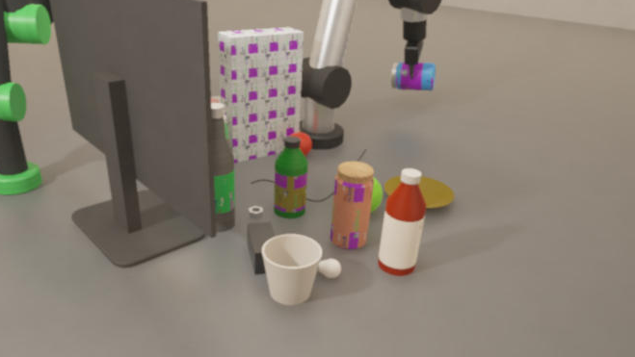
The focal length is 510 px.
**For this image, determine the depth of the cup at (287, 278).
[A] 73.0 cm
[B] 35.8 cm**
A

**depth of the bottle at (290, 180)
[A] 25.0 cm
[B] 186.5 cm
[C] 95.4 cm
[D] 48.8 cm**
C

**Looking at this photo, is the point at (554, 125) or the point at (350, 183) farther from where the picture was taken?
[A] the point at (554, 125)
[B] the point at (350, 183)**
A

